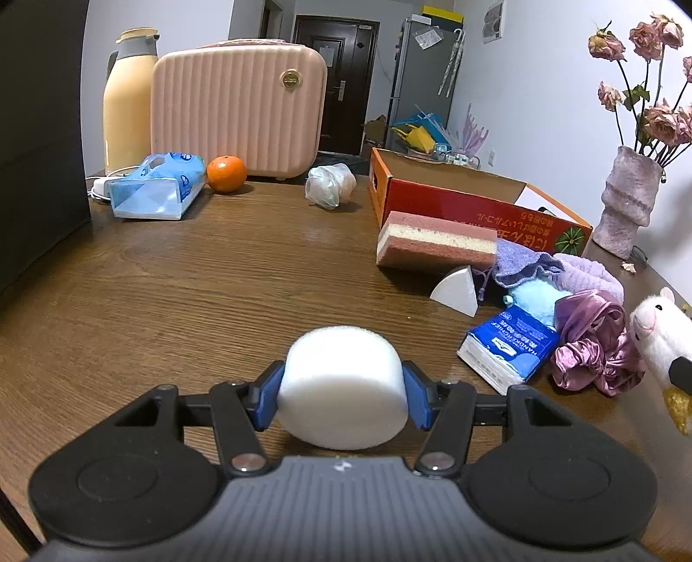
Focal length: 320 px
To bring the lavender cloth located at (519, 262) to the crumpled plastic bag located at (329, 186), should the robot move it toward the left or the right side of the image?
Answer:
left
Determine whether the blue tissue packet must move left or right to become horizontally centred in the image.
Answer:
left
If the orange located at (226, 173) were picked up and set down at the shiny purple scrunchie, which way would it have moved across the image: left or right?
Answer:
right
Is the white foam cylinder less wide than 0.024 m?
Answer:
no
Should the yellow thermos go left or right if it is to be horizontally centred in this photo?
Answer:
right
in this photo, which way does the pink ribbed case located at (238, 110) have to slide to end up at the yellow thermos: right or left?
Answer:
left
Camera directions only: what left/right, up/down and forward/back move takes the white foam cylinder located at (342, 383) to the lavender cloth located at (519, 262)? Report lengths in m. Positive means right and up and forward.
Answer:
0.162, 0.060, 0.147
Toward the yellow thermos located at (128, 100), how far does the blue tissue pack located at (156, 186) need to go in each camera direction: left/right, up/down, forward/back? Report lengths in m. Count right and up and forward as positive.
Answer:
-0.175, 0.227, 0.095
